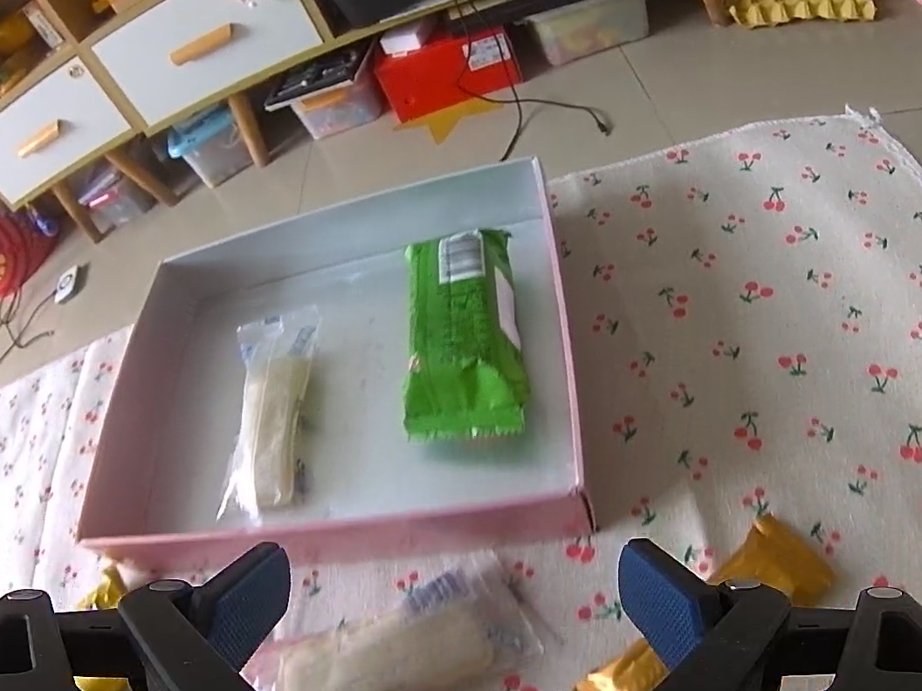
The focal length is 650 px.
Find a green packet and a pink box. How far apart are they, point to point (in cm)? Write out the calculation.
Green packet: pixel (470, 386), depth ≈ 27.3 cm
Pink box: pixel (382, 492), depth ≈ 29.7 cm
Gap in the image plane ≈ 6.3 cm
Depth gap = 29.7 − 27.3 = 2.4 cm
Straight-line distance = √(gap in the image plane² + depth gap²) = √(6.3² + 2.4²) = 6.7 cm
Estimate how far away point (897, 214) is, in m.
0.273
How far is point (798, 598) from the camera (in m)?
0.206
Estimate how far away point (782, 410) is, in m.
0.254
